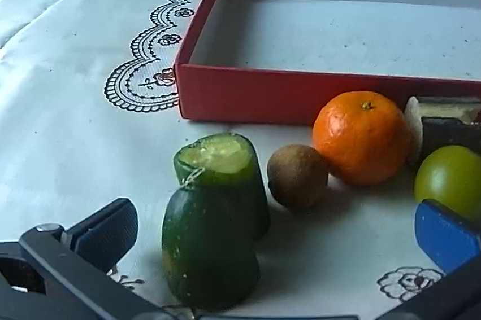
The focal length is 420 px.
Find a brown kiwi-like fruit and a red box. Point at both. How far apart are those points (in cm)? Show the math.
Brown kiwi-like fruit: at (296, 169), depth ~ 16.5 cm
Red box: at (281, 36), depth ~ 30.0 cm
Offset in the image plane ~ 7.3 cm
Depth offset = 30.0 - 16.5 = 13.5 cm
Distance = sqrt(offset in the image plane**2 + depth offset**2) = sqrt(7.3**2 + 13.5**2) = 15.3 cm
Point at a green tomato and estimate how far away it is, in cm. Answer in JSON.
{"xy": [453, 176], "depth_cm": 15.2}
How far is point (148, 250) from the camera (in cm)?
15.0
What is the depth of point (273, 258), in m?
0.15
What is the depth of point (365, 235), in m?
0.16
